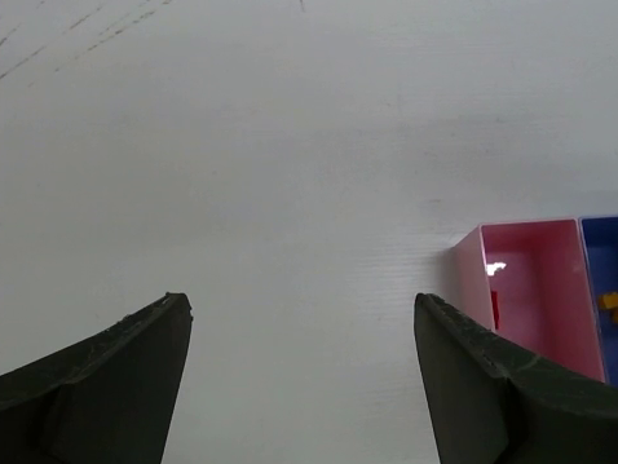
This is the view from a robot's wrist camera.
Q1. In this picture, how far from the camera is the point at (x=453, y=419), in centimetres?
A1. 10.4 centimetres

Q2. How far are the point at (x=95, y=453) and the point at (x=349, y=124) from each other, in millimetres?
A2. 404 millimetres

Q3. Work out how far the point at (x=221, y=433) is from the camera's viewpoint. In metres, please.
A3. 0.397 metres

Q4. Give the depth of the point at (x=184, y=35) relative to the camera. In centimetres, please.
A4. 48.6 centimetres

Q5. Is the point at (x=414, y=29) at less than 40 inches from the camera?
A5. yes

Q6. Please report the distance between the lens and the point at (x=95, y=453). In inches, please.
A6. 3.5 inches

